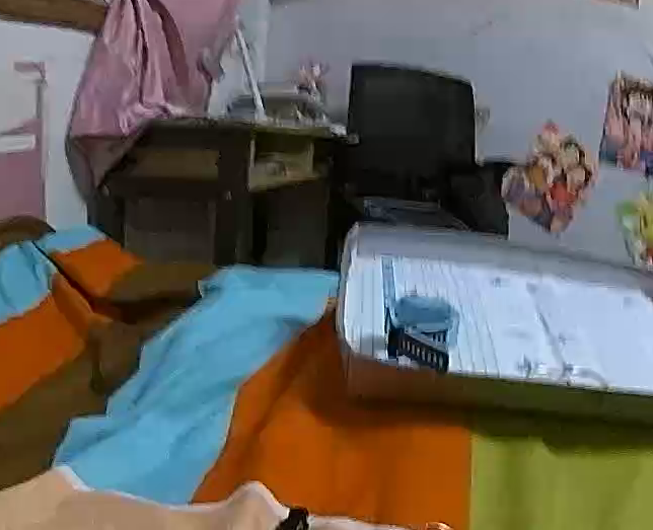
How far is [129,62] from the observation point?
1.32m

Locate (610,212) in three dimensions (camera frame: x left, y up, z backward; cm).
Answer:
(-105.7, 26.1, -220.7)

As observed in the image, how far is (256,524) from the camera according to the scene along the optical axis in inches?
13.03

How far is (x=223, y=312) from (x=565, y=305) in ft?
1.12

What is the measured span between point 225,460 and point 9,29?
101.0cm

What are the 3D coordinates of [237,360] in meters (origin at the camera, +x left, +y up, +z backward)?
(0.076, -0.081, -0.529)

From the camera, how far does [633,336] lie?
53.4 centimetres

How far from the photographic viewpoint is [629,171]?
85.34 inches

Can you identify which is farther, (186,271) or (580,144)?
(580,144)

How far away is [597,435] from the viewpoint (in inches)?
16.62

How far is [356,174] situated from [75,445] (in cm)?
163.0

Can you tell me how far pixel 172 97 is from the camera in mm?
1669

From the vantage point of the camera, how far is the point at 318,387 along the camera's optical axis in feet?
1.49

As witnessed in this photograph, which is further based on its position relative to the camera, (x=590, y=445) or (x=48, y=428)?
(x=48, y=428)

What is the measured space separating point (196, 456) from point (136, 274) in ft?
1.91

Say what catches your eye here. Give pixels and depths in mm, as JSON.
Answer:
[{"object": "striped bedspread", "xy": [590, 513], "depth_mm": 370}]

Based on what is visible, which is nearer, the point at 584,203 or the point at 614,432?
the point at 614,432

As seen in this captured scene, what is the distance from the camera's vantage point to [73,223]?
132.2 cm
